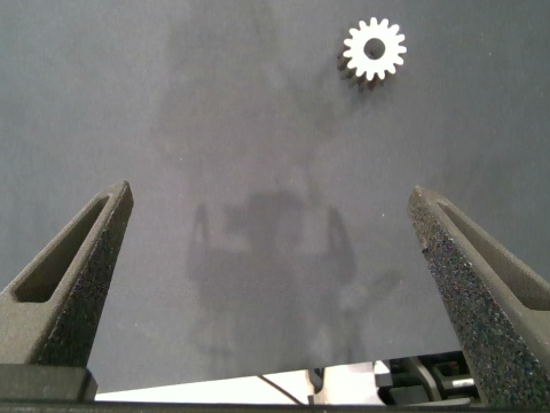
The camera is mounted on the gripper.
**Question:** Grasp planning: width of the small silver blunt-toothed gear near (x=372, y=51)? Round it. Spell it out.
**Answer:** Four centimetres.

**Question:** Say the depth of the small silver blunt-toothed gear near (x=372, y=51). Round it. Spell it out.
**Answer:** Twenty-seven centimetres.

